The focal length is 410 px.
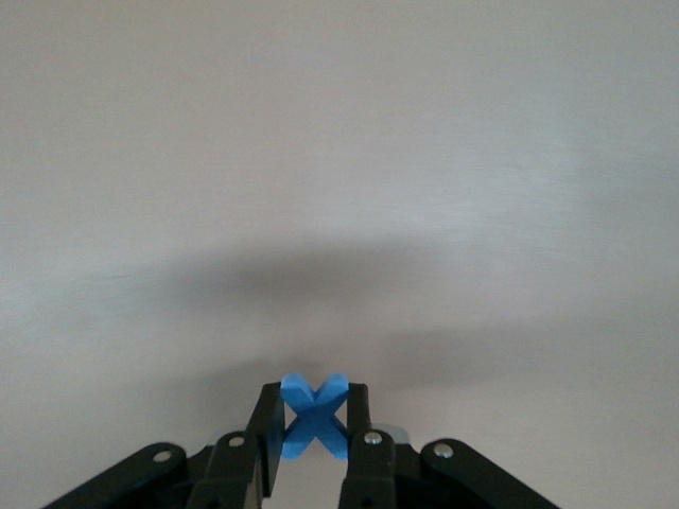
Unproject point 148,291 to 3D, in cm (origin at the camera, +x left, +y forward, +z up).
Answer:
(10.2, 21.6, -1.8)

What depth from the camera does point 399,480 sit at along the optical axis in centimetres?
10.5

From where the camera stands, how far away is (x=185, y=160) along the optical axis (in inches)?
8.32

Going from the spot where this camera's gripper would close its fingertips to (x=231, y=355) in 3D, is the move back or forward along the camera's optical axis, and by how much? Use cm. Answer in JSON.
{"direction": "forward", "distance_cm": 4.9}

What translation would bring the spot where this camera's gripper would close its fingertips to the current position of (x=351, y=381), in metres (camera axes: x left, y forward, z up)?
(-0.016, 0.044, -0.004)

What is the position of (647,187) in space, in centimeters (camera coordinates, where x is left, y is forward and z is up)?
(-14.5, 19.3, 3.3)

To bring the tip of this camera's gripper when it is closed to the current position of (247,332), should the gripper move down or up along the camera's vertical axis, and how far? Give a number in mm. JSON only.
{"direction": "up", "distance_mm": 20}

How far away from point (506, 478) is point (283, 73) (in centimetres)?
19.3

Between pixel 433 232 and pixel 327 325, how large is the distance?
7.0 centimetres

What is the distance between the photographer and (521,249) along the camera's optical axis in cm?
19.9

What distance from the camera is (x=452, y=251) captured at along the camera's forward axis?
0.661ft

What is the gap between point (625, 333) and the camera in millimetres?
196

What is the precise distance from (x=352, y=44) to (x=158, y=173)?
0.390ft

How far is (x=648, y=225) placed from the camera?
0.19 metres

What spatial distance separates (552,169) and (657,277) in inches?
2.82

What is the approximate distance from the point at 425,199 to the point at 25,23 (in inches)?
9.03

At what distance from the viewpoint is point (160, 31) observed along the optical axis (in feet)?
0.69

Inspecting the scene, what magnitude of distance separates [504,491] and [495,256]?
12.6 centimetres

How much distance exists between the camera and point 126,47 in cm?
21.2

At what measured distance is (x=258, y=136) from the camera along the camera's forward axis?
20.8 cm

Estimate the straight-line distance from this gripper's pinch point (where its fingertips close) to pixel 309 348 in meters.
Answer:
0.05

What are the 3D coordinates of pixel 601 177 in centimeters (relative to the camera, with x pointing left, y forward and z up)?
(-12.4, 19.4, 3.8)
